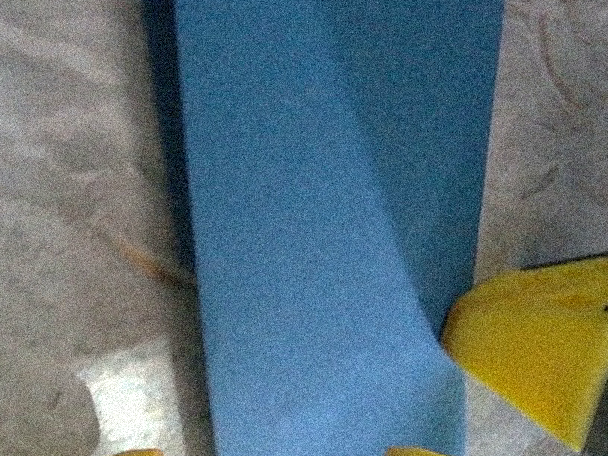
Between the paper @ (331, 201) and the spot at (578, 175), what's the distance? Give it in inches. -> 5.0 inches
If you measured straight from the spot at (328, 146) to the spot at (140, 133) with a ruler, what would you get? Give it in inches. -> 1.6 inches
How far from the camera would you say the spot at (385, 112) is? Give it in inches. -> 4.9 inches
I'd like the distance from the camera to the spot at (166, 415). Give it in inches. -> 4.0 inches
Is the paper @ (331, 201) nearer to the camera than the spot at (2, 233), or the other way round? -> The spot at (2, 233)
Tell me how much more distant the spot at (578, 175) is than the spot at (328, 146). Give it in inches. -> 3.7 inches
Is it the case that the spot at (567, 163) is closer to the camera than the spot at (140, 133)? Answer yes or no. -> No
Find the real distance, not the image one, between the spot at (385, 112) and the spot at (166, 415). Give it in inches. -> 2.9 inches
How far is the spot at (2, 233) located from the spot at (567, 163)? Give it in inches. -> 7.0 inches
